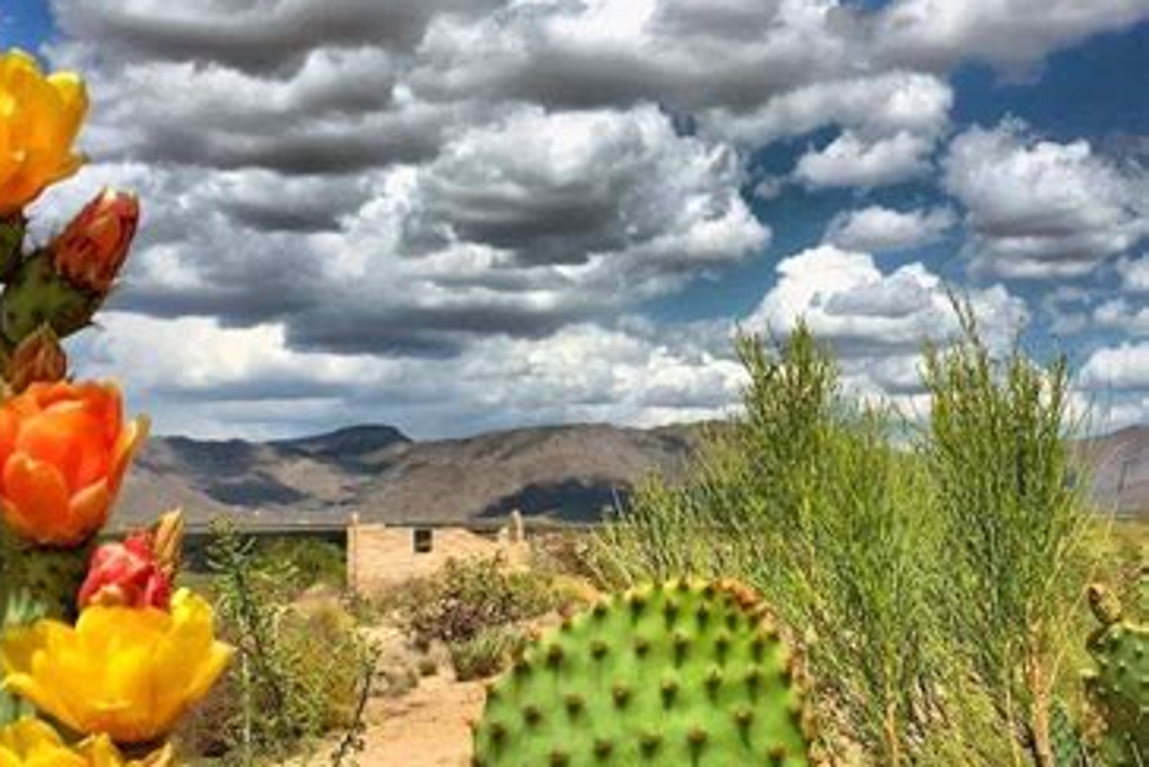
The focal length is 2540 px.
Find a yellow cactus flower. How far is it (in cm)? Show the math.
Position in the image: (118, 667)
Opposite edges: (4, 677), (232, 654)
Apparent size = √((232 − 4)² + (677 − 654)²) = 229 px
True size ≈ 7.4 cm
Distance from the camera = focal length × true size / apparent size = 2540 × 7.4 / 229 = 82.1 cm
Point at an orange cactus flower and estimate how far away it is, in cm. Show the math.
Position in the image: (58, 459)
Opposite edges: (39, 541), (74, 383)
Apparent size = √((74 − 39)² + (541 − 383)²) = 162 px
True size ≈ 5.4 cm
Distance from the camera = focal length × true size / apparent size = 2540 × 5.4 / 162 = 84.7 cm
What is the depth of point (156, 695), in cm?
82.8
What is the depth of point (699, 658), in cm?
104.6
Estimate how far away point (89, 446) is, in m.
0.842
